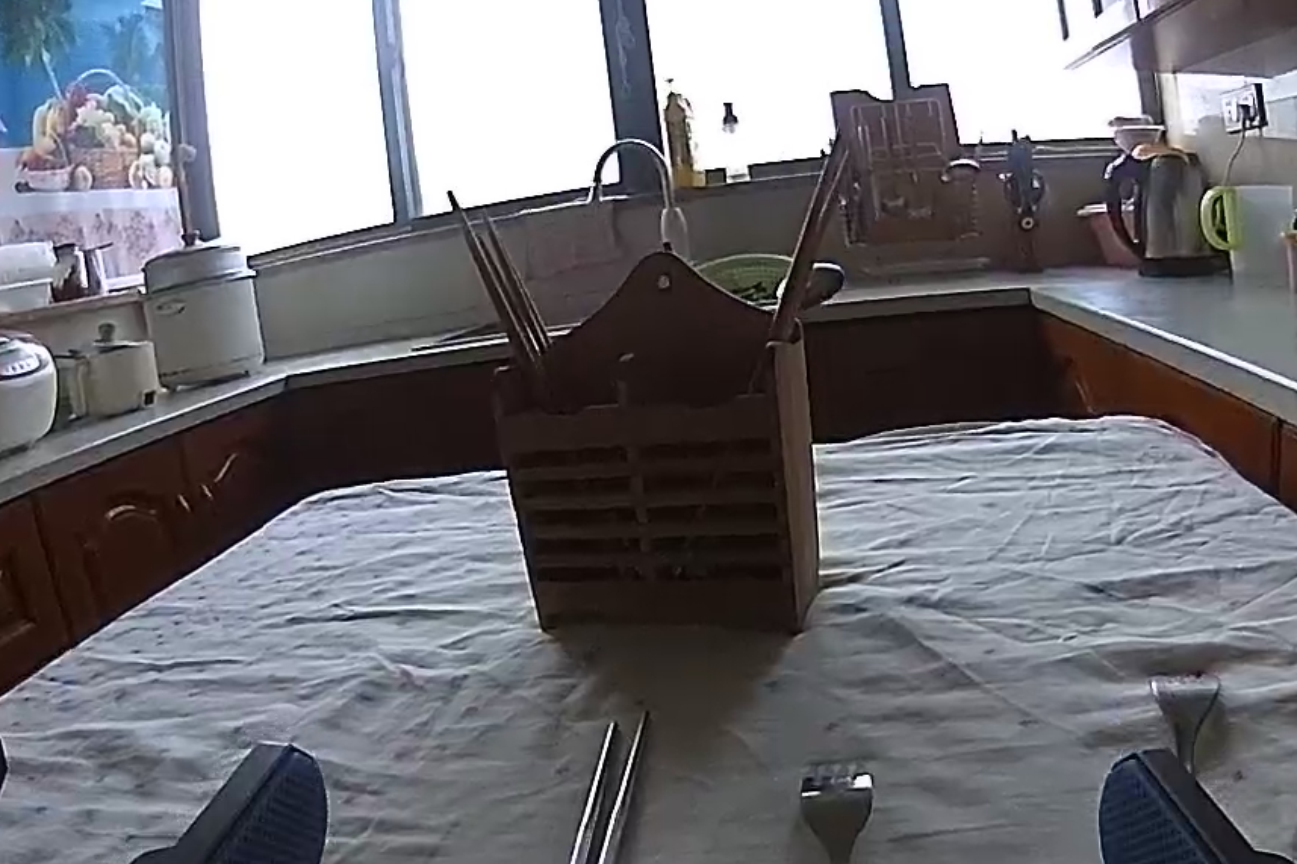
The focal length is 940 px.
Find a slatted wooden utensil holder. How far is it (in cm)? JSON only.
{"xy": [657, 456], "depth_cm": 44.4}
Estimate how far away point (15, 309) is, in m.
1.56
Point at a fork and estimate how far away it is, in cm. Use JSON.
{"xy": [834, 798], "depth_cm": 28.4}
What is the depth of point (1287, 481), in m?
0.61
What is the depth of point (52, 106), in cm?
176.2
